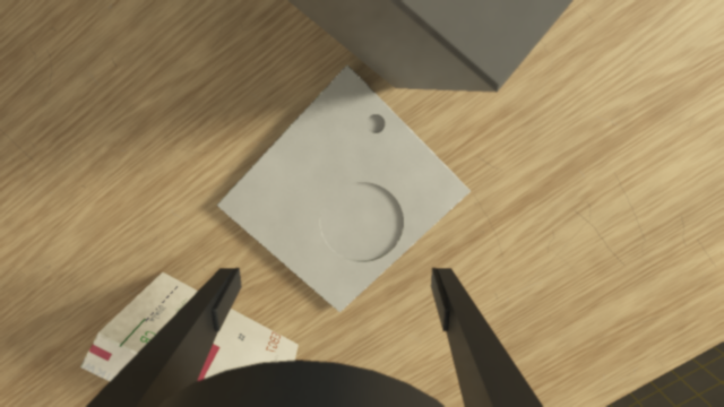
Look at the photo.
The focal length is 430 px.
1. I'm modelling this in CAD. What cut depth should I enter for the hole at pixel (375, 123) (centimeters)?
0.4 cm
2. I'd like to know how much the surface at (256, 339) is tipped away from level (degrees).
90°
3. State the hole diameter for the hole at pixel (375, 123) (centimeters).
1.1 cm
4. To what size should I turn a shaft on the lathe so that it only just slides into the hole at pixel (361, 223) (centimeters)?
4.9 cm
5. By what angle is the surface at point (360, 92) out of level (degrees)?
0°
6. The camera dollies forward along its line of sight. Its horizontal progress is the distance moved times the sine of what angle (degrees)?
15°
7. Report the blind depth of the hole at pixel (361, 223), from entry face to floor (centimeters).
0.3 cm
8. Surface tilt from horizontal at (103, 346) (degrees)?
1°
